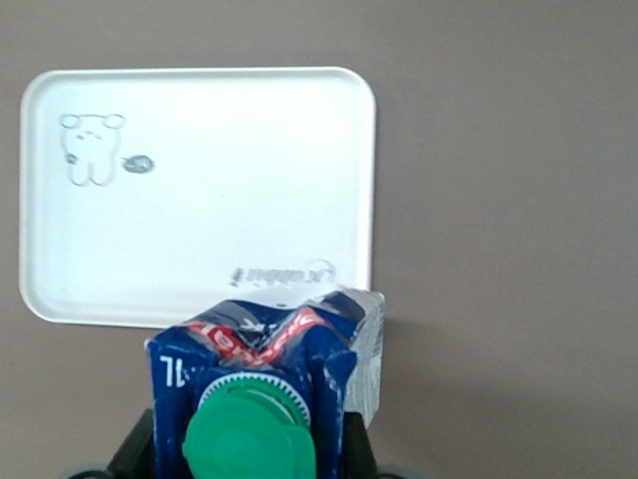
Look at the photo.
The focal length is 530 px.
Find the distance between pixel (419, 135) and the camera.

~44.3cm

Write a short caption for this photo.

Gripper holding a carton beside a tray

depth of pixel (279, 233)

~45.1cm

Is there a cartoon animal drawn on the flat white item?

Yes, a simple cartoon animal is drawn near one of its corners.

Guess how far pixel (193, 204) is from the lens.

~45.7cm

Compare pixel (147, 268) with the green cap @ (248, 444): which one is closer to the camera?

The green cap @ (248, 444)

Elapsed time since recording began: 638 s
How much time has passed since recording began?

638 seconds

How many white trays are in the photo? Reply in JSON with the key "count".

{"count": 1}

